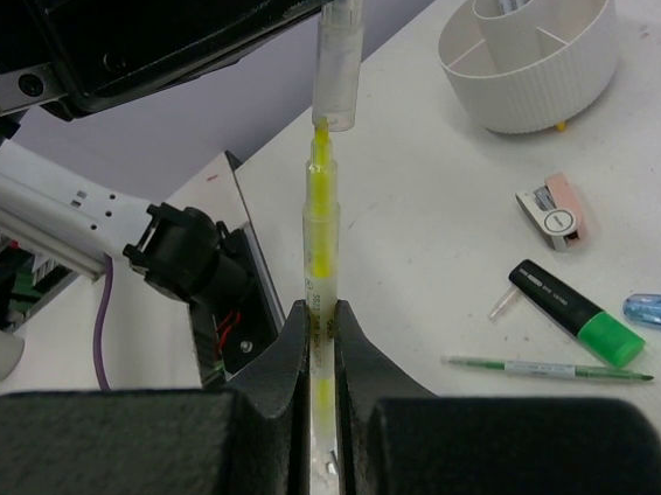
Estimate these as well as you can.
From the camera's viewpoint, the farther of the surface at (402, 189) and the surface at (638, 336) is the surface at (402, 189).
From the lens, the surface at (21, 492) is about 0.030 meters away.
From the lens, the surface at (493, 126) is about 0.444 meters away.
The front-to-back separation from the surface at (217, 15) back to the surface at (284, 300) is 0.419 meters.
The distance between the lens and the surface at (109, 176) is 0.717 meters.
